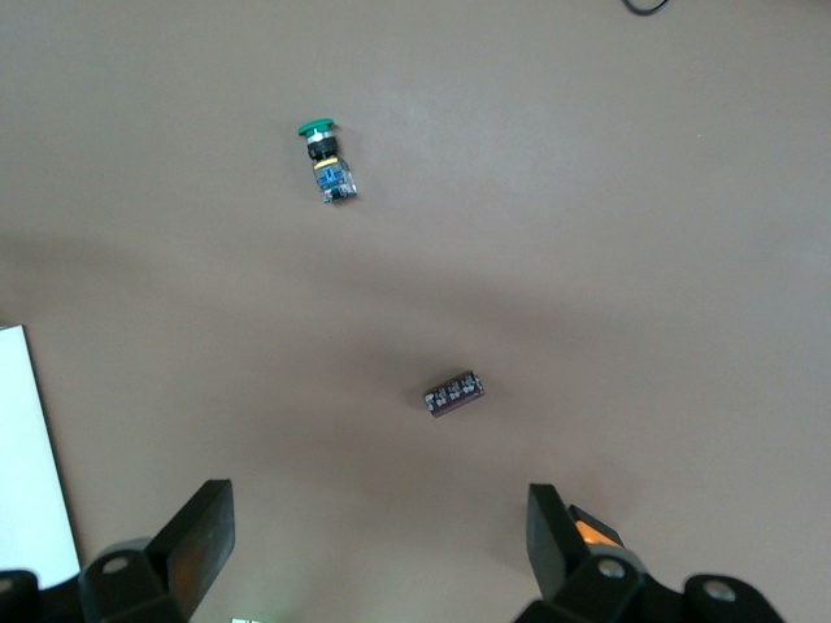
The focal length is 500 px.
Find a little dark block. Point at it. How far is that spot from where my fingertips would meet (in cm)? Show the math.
Where the fingertips would meet: at (385, 496), depth ≈ 16.4 cm
Little dark block: at (455, 392), depth ≈ 55.3 cm
Forward = object depth - fingertip depth = 55.3 - 16.4 = 38.9 cm
Right of the fingertips ≈ 5.1 cm
Down from the fingertips ≈ 2.7 cm
Total distance = sqrt(forward^2 + right^2 + down^2) = sqrt(38.9^2 + 5.1^2 + 2.7^2) = 39.3 cm
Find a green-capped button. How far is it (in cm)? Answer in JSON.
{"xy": [325, 161], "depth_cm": 49.2}
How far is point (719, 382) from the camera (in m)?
0.56
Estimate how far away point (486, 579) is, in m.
0.63
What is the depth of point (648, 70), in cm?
49.1
